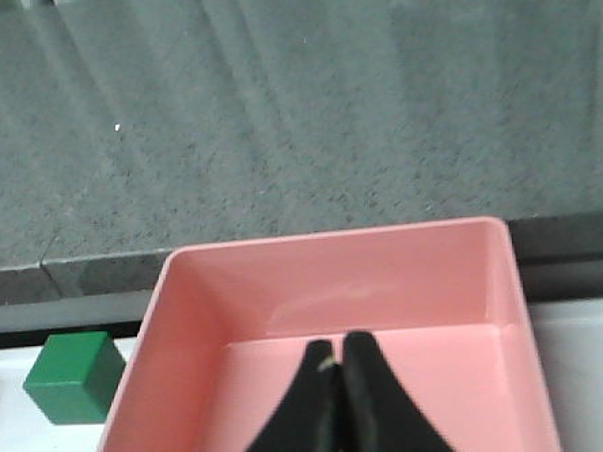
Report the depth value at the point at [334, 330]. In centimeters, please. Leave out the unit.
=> 52.0
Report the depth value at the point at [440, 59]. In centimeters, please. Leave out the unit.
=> 66.1
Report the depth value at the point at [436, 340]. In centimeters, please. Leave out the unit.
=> 50.0
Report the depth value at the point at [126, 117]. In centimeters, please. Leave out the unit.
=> 69.1
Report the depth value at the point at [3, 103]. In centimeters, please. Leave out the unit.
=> 77.6
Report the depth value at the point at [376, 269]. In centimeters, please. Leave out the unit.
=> 47.6
